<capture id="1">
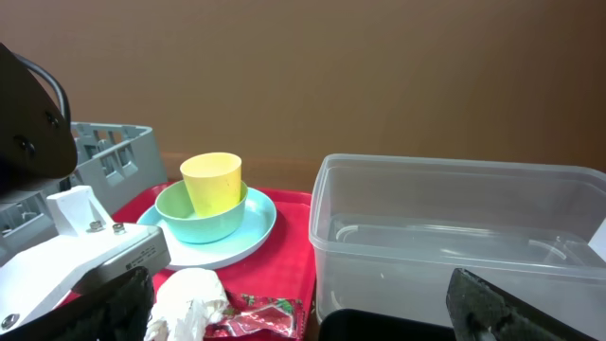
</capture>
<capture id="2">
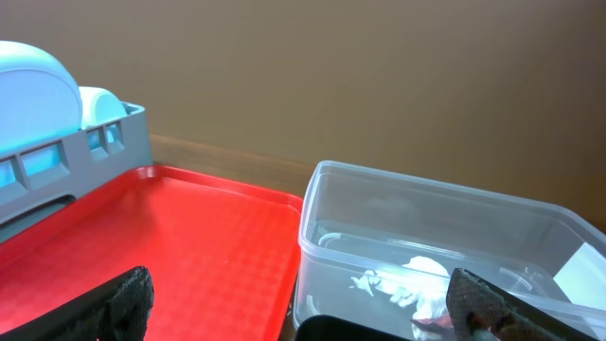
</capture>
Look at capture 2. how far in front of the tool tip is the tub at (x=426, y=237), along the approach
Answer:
roughly 10.5 in
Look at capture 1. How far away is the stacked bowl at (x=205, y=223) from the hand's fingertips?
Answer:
roughly 11.3 in
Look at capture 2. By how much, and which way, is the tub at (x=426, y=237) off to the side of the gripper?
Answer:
6.6 in to the right
